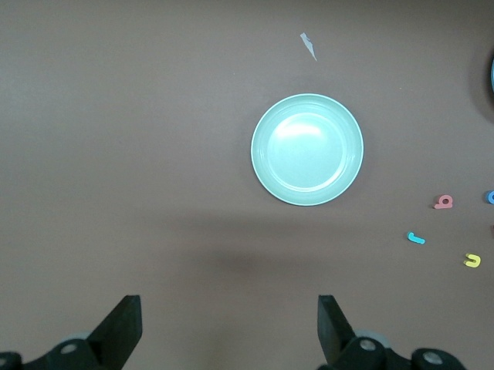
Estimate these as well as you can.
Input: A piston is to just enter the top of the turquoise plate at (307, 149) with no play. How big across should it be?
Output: ~19 centimeters
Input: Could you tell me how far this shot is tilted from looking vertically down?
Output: ~6 degrees
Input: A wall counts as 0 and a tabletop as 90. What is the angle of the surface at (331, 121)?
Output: ~78 degrees
